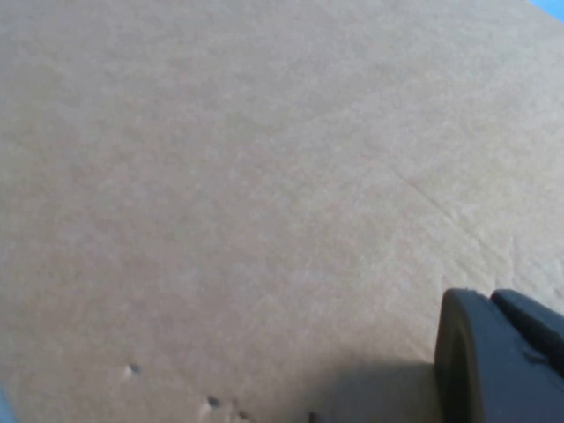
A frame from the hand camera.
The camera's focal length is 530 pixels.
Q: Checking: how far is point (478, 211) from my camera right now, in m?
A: ~0.186 m
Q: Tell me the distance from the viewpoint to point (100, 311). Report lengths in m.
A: ~0.128 m
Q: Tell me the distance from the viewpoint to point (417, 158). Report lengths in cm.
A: ~19.9 cm
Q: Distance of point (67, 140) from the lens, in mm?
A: ~163 mm
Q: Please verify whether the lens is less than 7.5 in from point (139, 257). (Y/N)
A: Y
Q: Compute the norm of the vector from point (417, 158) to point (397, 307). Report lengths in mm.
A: ~70 mm
